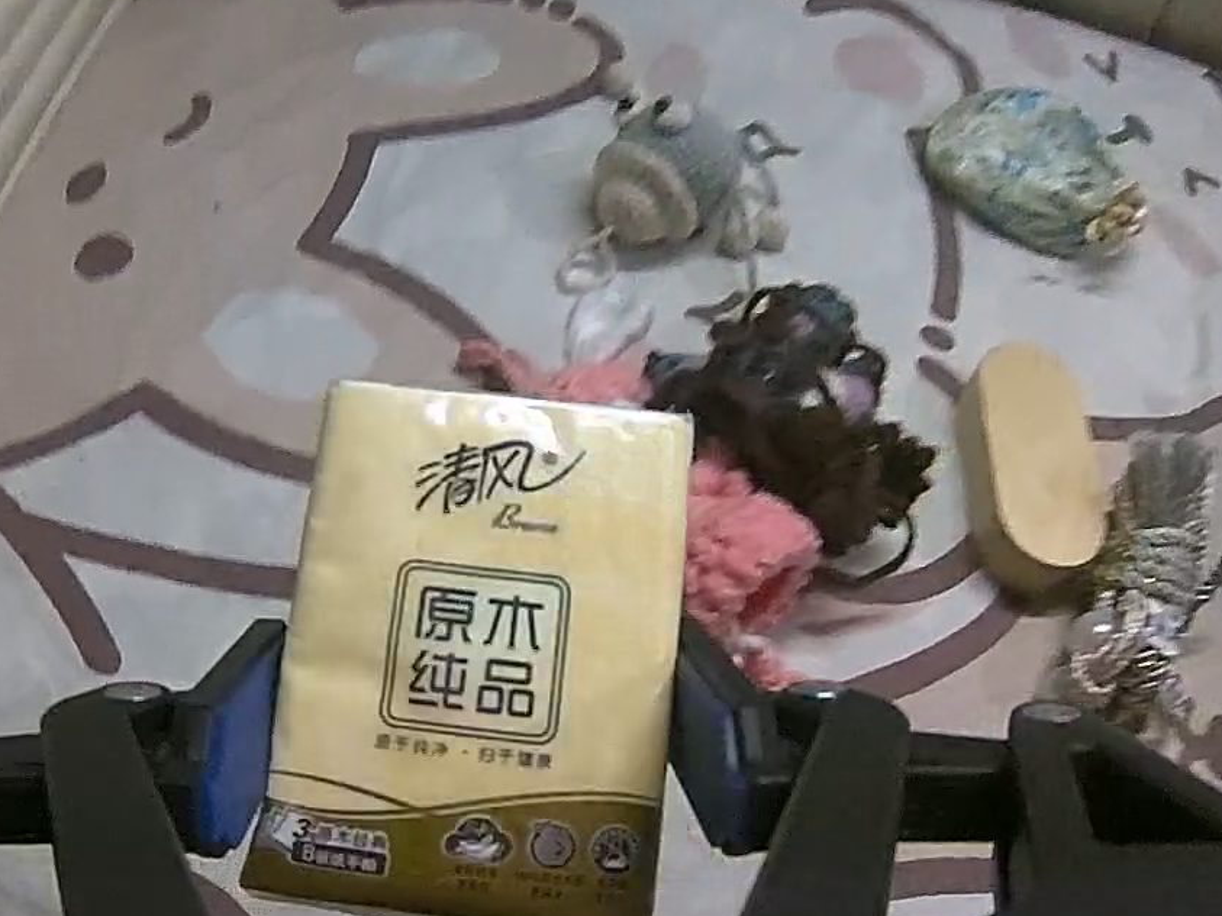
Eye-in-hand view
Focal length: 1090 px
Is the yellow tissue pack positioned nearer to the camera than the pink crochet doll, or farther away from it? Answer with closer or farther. closer
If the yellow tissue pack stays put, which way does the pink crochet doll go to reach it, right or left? left
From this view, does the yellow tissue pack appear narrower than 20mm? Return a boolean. False
